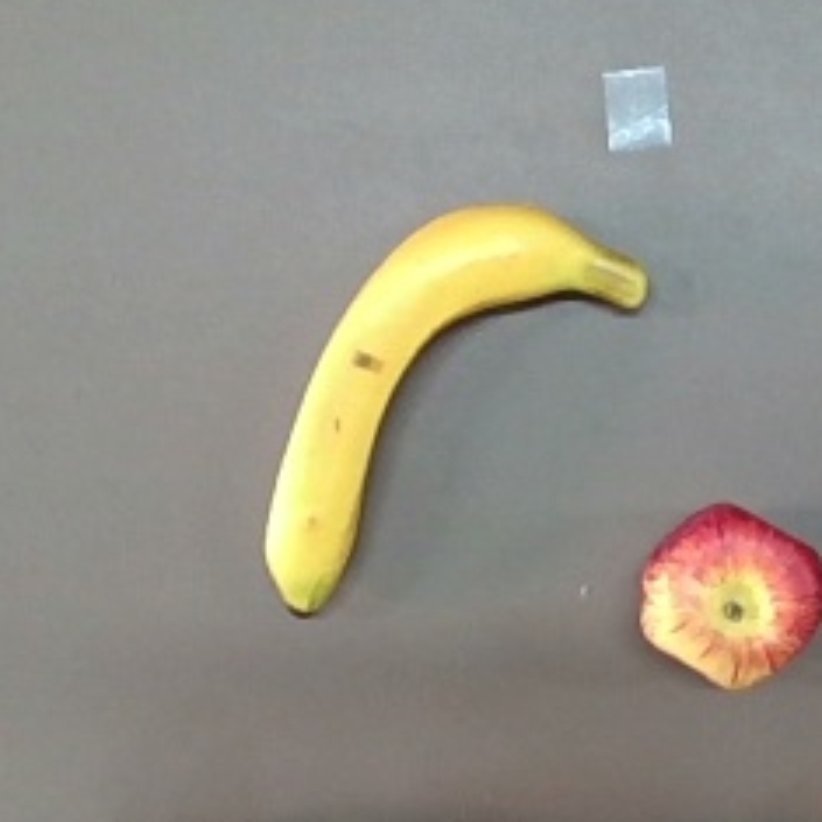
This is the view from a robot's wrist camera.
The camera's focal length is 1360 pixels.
**Against the small red apple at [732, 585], is the banana positioned right or left in this shot?**
left

**Compared to the small red apple, is the banana down or up on screen?**
up

**Is the small red apple narrower than 90 millimeters or not?**
yes

